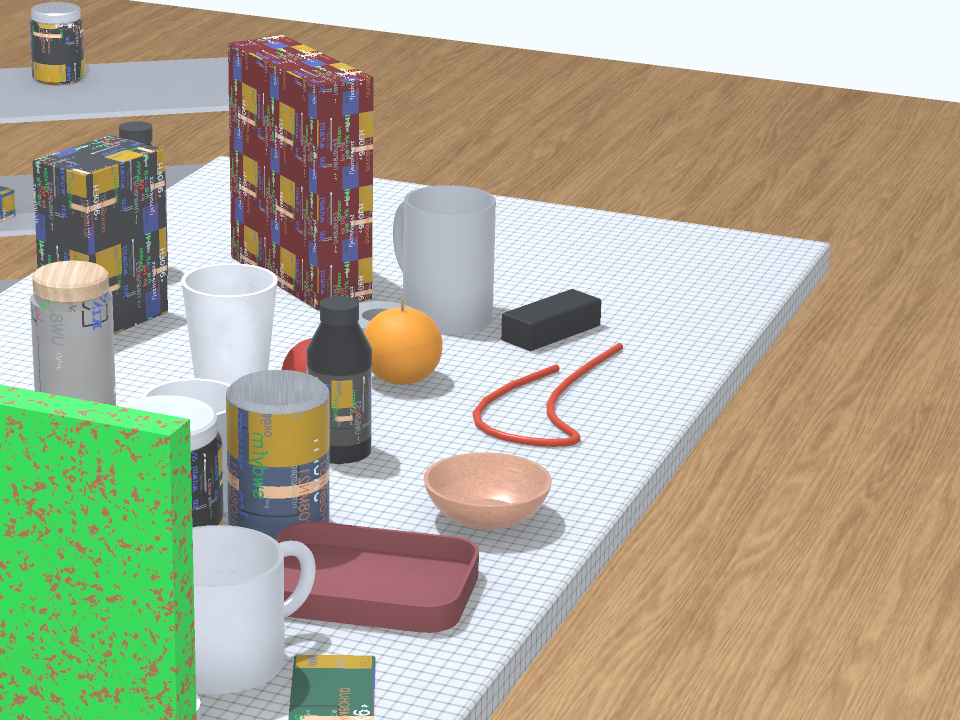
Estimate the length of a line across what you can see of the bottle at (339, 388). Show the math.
True span ≈ 13.0 cm
Edges: (339, 296), (339, 463)
Span in the image = 463 - 296 = 167 px
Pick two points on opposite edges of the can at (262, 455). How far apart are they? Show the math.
True span ≈ 7.3 cm
Edges: (227, 455), (329, 455)
Span in the image = 329 - 227 = 102 px
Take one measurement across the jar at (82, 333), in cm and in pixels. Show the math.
True span ≈ 6.1 cm
Edges: (32, 335), (113, 332)
Span in the image = sqrt((113 - 32)^2 + (335 - 332)^2) = 81 px
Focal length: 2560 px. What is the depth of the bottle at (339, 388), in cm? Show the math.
Distance from the camera = focal length * true span / span in the image = 2560 * 13.0 / 167 = 199.3 cm
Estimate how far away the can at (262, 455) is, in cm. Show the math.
Distance from the camera = focal length * true span / span in the image = 2560 * 7.3 / 102 = 183.2 cm
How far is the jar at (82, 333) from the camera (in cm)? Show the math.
Distance from the camera = focal length * true span / span in the image = 2560 * 6.1 / 81 = 192.8 cm
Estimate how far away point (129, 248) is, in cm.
220.5
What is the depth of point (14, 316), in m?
2.251
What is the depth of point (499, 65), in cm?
650.9
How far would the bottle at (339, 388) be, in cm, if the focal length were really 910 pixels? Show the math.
Distance from the camera = focal length * true span / span in the image = 910 * 13.0 / 167 = 70.8 cm
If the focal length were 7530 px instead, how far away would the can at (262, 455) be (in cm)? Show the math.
Distance from the camera = focal length * true span / span in the image = 7530 * 7.3 / 102 = 538.9 cm
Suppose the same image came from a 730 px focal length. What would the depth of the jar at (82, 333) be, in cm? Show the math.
Distance from the camera = focal length * true span / span in the image = 730 * 6.1 / 81 = 55.0 cm
